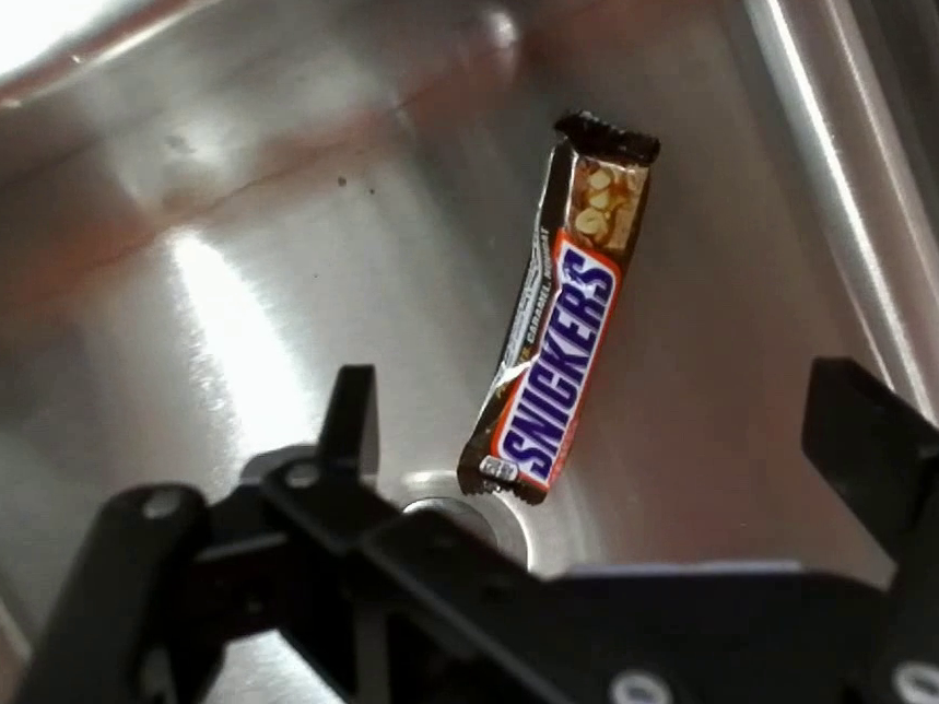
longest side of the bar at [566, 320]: 12 centimeters
